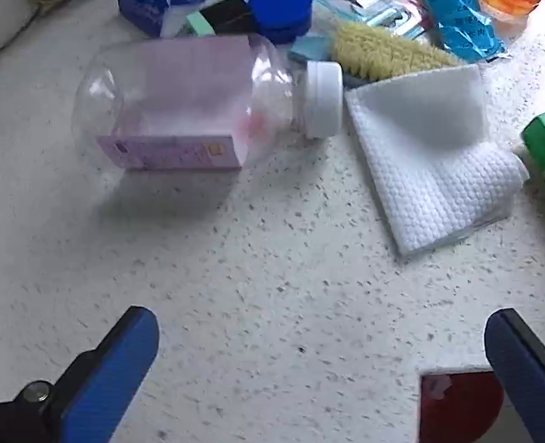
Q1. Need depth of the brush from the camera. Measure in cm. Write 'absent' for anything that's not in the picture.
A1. 19.4 cm

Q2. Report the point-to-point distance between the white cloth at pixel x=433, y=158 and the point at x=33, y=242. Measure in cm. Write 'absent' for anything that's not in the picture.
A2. 22.2 cm

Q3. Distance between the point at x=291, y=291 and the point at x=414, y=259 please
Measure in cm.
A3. 5.9 cm

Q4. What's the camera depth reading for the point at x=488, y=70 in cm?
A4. 21.0 cm

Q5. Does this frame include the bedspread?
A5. no

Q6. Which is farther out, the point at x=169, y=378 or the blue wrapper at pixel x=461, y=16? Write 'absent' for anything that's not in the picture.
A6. the blue wrapper at pixel x=461, y=16

